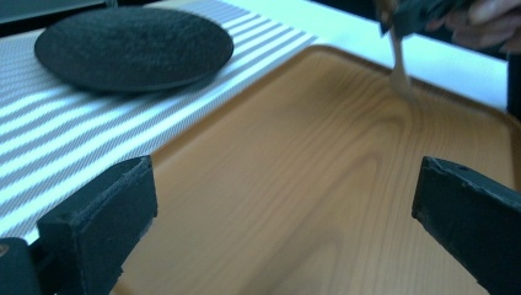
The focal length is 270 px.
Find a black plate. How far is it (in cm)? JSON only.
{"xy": [132, 46], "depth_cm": 32.6}
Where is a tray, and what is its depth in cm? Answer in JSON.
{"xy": [295, 172], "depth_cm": 21.6}
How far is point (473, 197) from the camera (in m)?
0.067
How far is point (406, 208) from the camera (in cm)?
20.4
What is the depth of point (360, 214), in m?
0.195
